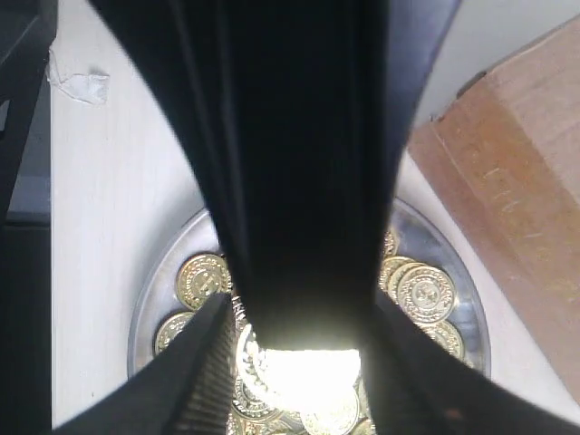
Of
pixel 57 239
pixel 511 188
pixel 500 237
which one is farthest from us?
pixel 57 239

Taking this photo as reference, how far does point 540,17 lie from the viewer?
315 millimetres

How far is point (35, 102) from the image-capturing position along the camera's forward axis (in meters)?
0.302

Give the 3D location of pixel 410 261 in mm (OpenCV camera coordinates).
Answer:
(75, 38, 274)

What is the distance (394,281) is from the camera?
0.271m

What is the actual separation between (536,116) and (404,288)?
0.125 metres

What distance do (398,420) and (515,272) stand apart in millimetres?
190

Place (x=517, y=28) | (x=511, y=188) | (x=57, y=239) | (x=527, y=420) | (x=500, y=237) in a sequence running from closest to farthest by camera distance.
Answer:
(x=527, y=420)
(x=511, y=188)
(x=500, y=237)
(x=57, y=239)
(x=517, y=28)

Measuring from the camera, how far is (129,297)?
0.868 ft

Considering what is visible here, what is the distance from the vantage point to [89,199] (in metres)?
0.274

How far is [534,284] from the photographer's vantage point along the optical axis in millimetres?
234

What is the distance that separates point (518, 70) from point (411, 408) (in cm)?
16.5

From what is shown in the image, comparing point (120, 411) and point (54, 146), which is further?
point (54, 146)

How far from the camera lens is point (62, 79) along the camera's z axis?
288mm

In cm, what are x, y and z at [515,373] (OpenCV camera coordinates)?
(13.4, 10.3, 26.7)

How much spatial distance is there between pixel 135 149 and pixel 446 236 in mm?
203

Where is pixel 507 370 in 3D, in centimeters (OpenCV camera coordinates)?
(13.0, 10.1, 26.7)

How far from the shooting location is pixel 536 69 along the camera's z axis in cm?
19.1

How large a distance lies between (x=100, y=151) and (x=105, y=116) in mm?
23

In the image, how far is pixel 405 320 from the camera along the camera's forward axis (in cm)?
9.8

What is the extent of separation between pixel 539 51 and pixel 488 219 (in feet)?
0.287

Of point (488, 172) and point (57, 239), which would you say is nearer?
point (488, 172)
